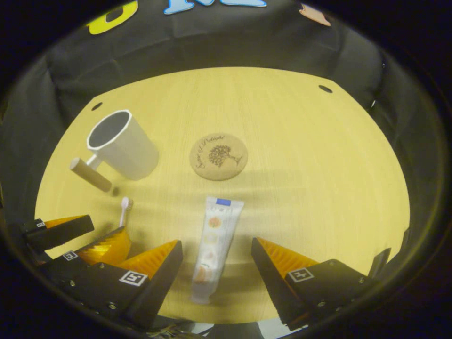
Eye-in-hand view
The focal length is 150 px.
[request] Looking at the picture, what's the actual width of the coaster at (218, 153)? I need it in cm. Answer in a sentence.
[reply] The coaster at (218, 153) measures 9.6 centimetres across.
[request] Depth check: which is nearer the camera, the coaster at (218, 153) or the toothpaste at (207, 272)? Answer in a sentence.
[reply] Of the coaster at (218, 153) and the toothpaste at (207, 272), the one in front from the camera's view is the toothpaste.
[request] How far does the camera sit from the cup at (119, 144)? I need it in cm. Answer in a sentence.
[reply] The range from the camera to the cup at (119, 144) is 15.6 centimetres.
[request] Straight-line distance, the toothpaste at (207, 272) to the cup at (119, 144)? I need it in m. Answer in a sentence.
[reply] The 3D distance between the toothpaste at (207, 272) and the cup at (119, 144) comes to 0.208 metres.
